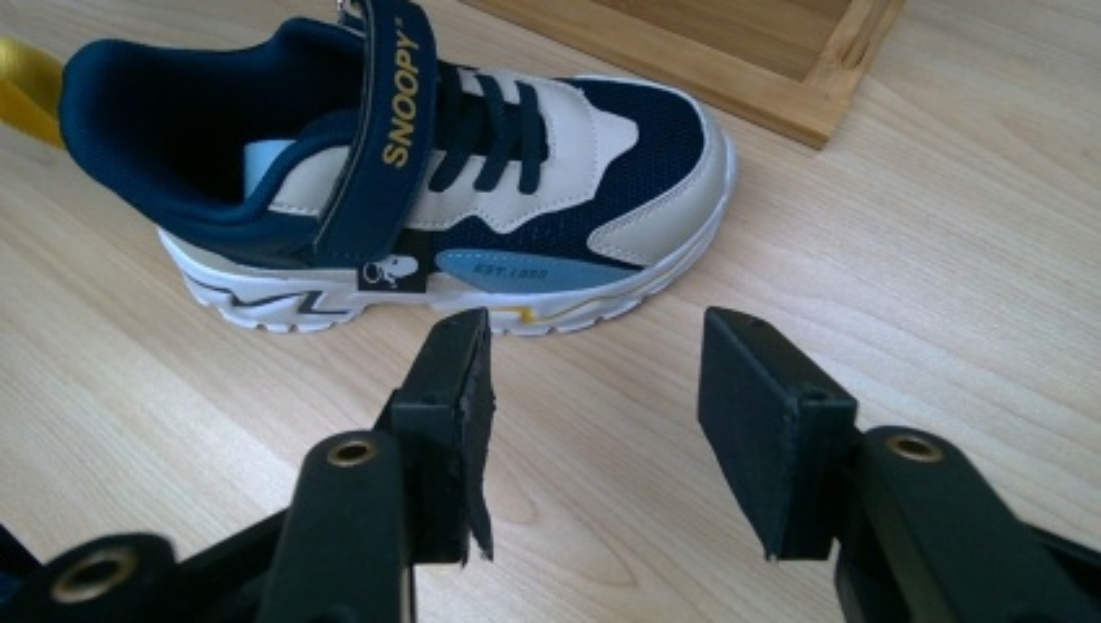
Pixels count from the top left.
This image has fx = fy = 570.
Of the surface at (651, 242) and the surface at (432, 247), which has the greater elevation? surface at (432, 247)
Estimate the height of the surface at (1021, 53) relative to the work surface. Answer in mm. 0
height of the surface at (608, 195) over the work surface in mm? 49
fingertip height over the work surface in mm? 104
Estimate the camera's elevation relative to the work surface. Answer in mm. 213
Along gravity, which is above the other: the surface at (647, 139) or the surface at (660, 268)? surface at (647, 139)
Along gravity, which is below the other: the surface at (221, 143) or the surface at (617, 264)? surface at (617, 264)
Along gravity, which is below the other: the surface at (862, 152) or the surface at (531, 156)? surface at (862, 152)
